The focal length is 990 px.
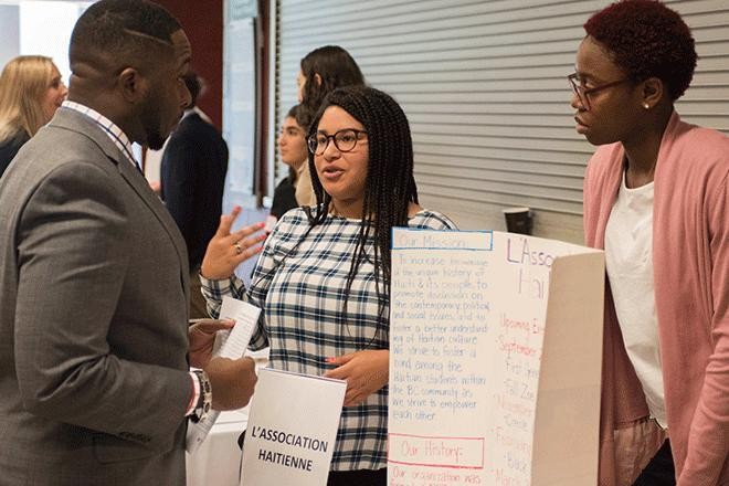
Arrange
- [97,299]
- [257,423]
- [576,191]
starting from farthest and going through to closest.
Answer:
[576,191] > [257,423] > [97,299]

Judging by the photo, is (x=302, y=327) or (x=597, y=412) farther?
(x=302, y=327)

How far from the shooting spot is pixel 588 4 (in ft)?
12.0

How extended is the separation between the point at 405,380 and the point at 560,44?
2.17m

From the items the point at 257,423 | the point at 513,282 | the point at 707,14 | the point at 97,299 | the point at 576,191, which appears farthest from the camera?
the point at 576,191

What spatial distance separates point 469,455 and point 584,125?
0.76 metres

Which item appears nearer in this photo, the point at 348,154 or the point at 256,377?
the point at 256,377

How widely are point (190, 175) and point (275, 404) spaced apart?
8.55ft

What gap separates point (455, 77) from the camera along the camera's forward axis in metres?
4.51

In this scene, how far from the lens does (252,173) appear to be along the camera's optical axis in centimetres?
689

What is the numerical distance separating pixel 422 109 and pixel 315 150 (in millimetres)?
2209

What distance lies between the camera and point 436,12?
466 centimetres

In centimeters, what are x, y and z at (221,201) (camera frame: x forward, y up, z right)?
(487, 20, -70)

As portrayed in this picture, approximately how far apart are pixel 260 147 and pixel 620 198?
4.83 meters

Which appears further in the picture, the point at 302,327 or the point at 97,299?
the point at 302,327

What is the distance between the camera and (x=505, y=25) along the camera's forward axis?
4.14 meters

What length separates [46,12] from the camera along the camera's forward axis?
7.18 meters

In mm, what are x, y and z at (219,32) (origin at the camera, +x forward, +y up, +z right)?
(7520, 1591, -1099)

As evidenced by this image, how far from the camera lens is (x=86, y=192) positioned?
62.7 inches

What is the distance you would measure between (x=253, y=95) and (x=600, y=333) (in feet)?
17.1

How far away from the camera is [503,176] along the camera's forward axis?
13.8ft

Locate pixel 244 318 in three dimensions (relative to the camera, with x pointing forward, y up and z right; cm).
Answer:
(228, -17, -27)

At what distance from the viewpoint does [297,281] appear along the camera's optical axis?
2.48 meters
